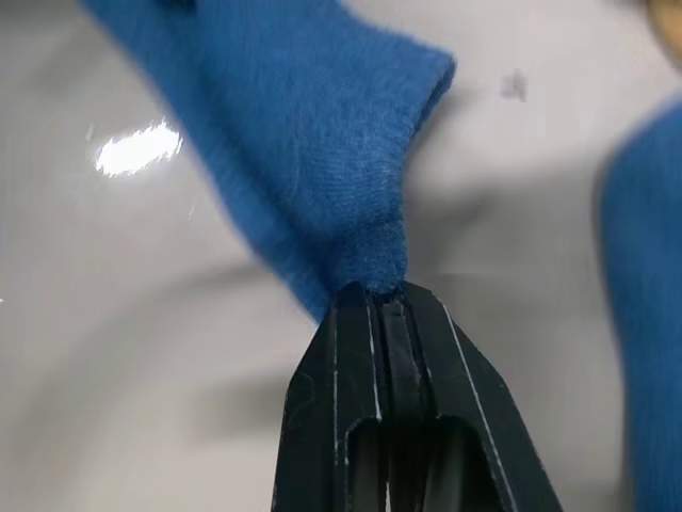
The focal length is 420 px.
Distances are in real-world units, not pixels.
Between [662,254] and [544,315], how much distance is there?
0.122ft

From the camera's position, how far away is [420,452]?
0.203 feet

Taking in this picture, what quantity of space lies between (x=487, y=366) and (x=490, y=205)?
0.067 m

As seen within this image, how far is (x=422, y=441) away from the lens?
61mm

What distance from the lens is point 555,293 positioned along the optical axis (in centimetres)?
11.5

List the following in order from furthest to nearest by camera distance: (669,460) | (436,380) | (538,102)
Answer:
(538,102) > (669,460) > (436,380)

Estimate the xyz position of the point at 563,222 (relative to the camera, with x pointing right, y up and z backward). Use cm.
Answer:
(6.6, 0.9, -12.1)

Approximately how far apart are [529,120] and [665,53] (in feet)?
0.186

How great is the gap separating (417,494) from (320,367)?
0.024 meters

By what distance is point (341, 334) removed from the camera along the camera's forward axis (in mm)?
71

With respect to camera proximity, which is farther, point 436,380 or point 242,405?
point 242,405

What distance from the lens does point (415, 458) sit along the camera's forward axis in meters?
0.062

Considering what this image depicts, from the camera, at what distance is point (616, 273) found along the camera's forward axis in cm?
11.8

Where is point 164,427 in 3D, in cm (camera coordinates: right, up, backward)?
(-4.5, -4.6, -11.1)

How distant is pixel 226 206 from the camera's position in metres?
0.114

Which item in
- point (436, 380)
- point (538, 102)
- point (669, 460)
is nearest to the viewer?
point (436, 380)

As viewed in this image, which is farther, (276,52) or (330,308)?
(276,52)

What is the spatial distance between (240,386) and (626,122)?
0.141 metres

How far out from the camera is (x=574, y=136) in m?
0.129

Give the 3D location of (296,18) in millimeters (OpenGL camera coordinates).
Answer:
(-11, 66, -117)

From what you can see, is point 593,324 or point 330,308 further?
point 593,324

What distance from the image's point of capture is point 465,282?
11.2 centimetres
